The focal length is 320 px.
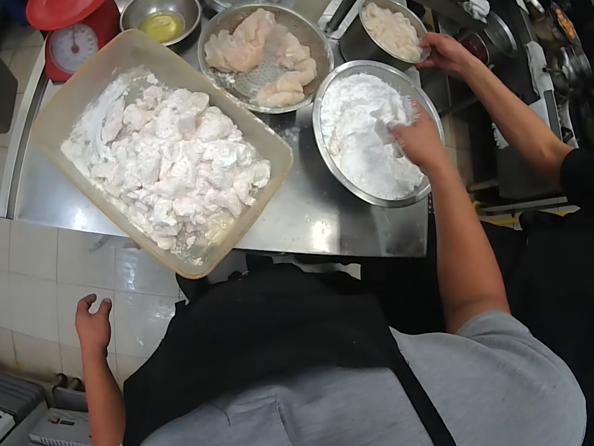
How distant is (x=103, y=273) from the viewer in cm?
115.3

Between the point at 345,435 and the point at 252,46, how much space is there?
21.59 inches

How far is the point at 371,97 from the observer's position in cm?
54.2

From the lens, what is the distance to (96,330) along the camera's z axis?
0.433 meters

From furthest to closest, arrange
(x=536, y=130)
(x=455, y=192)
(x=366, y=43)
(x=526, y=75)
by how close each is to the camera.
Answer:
1. (x=526, y=75)
2. (x=366, y=43)
3. (x=536, y=130)
4. (x=455, y=192)

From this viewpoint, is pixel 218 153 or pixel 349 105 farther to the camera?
pixel 349 105

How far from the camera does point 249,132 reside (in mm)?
483

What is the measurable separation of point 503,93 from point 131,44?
0.679 metres

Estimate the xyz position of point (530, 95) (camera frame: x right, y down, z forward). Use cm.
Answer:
(107.6, -55.9, 105.4)

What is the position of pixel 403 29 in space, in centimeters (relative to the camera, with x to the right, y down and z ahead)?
(22.9, -40.5, 54.5)

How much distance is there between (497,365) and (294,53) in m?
0.535

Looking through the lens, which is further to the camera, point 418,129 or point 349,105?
point 349,105

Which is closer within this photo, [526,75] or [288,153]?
[288,153]

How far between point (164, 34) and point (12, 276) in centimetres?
140.7

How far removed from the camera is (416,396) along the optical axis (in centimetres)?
18.1

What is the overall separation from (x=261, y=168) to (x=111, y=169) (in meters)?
0.251

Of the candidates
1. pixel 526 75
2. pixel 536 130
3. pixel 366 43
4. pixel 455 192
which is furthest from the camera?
pixel 526 75

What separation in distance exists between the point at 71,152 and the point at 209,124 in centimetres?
25.6

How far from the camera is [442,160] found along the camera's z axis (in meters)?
0.400

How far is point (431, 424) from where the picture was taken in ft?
0.520

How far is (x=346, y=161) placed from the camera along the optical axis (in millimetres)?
542

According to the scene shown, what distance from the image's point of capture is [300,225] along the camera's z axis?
0.549m

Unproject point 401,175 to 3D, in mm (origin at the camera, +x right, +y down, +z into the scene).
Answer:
(187, -83, 537)
